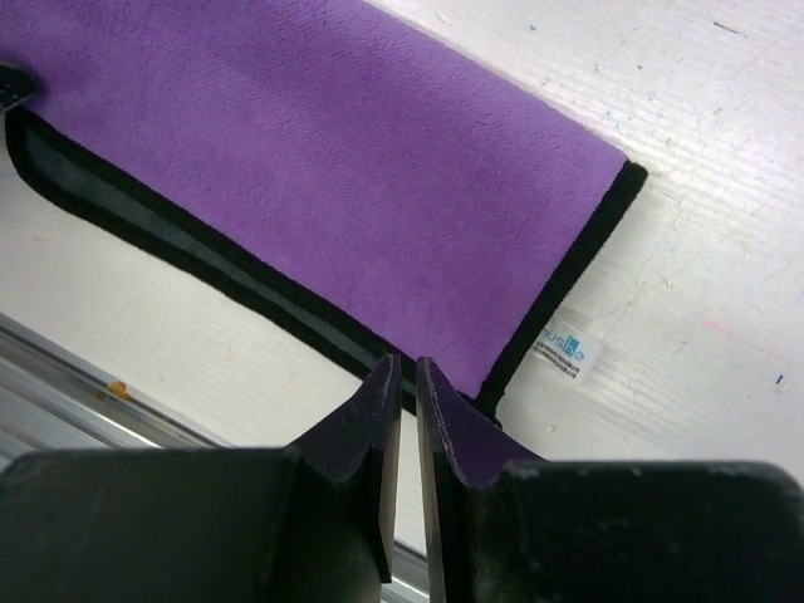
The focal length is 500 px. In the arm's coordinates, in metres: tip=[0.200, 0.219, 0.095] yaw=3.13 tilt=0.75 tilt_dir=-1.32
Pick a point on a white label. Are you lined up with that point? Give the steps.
White label: at (565, 353)
Going straight down, the gripper lands at: (449, 322)
Gap right in the image ≈ 0.051 m
Gap up in the image ≈ -0.013 m
Image right, in the arm's axes = (cos(yaw), sin(yaw)) = (cos(3.13), sin(3.13)) = (-1.000, 0.012)
Image up, in the arm's axes = (-sin(yaw), cos(yaw)) = (-0.012, -1.000)
Move = gap right * image right + gap up * image up = 0.051 * (-1.000, 0.012) + (-0.013) * (-0.012, -1.000) = (-0.051, 0.014) m
New position = tip + move = (0.200, 0.219) + (-0.051, 0.014) = (0.149, 0.233) m
Length of the move = sqrt((-0.051)^2 + 0.014^2) = 0.053 m
Lined up (within 0.02 m)? 0.053 >= 0.02, so no
